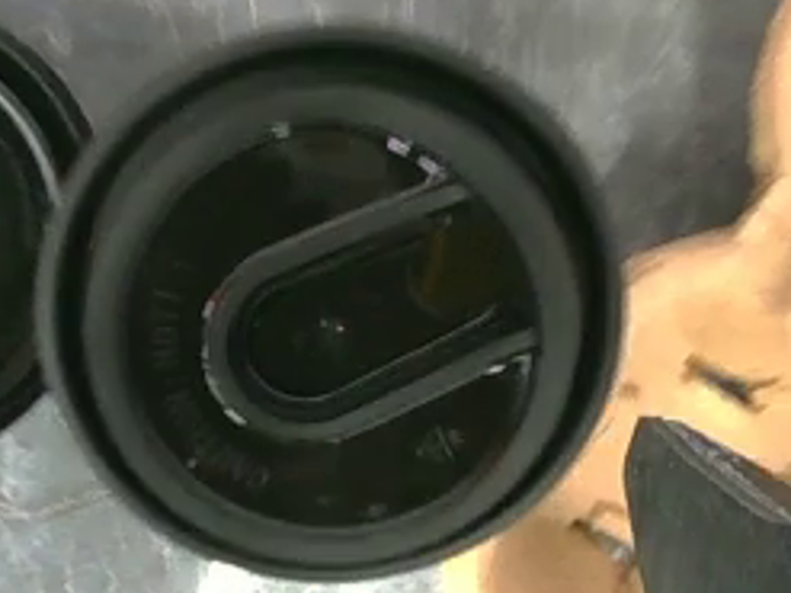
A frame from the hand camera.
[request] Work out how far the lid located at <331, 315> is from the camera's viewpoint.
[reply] 18.1 centimetres
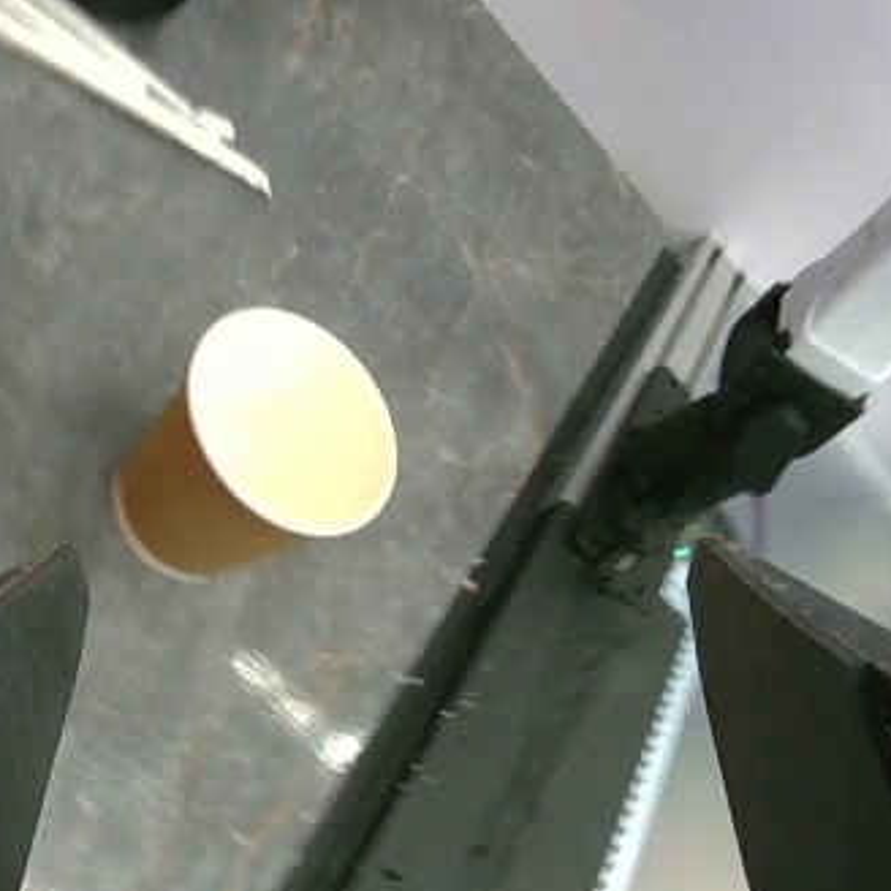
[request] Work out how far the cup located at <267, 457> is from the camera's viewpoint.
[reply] 37.1 centimetres
